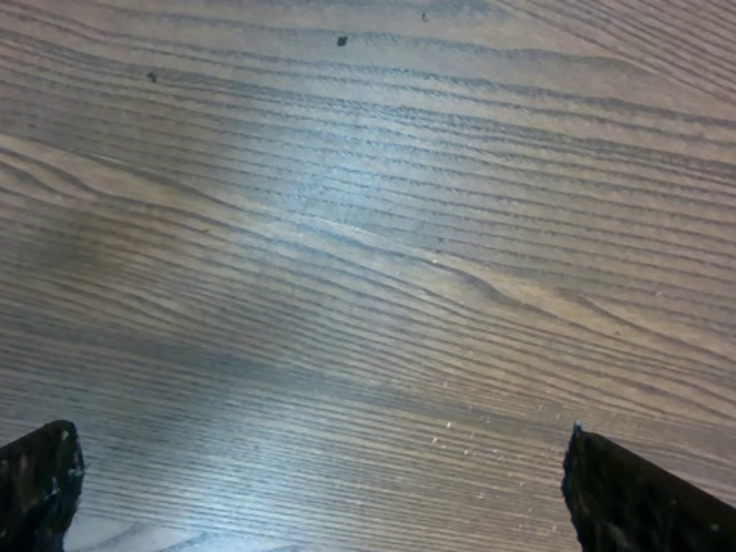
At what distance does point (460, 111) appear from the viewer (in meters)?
0.242

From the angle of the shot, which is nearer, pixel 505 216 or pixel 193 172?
pixel 193 172

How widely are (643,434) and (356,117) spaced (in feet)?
0.802

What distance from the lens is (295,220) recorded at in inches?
8.98

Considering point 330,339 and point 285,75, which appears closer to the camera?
point 285,75

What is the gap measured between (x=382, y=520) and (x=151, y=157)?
0.703 feet

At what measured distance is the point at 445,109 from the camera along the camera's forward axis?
0.239 metres

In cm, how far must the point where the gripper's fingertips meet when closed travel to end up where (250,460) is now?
16.3

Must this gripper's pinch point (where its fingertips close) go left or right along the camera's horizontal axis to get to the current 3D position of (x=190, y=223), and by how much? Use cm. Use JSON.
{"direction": "left", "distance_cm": 7.1}

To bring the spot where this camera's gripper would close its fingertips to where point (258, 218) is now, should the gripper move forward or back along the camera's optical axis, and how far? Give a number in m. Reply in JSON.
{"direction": "forward", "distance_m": 0.129}

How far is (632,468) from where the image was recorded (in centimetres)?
8.0

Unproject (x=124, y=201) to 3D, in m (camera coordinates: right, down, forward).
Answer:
(-0.105, -0.032, 0.207)

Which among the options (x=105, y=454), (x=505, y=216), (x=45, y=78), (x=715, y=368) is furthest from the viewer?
(x=715, y=368)

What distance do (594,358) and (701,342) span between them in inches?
2.81

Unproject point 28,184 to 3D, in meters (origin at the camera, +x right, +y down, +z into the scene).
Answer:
(-0.141, -0.038, 0.196)

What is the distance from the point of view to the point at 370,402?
9.91 inches

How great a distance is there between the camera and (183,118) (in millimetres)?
209

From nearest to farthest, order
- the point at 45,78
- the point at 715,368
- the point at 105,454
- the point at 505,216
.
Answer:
the point at 45,78 < the point at 105,454 < the point at 505,216 < the point at 715,368

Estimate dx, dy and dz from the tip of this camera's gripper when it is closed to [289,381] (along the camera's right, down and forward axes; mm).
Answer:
(-30, 17, 144)

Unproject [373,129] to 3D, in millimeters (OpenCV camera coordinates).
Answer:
(2, -68, 232)

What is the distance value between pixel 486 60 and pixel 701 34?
4.81 inches

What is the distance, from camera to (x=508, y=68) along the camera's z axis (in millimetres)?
245

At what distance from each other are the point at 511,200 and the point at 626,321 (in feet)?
0.326

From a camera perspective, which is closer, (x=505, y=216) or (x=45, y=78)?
(x=45, y=78)

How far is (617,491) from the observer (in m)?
0.083

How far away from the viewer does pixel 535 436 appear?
0.281m

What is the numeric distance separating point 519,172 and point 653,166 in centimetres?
7.9
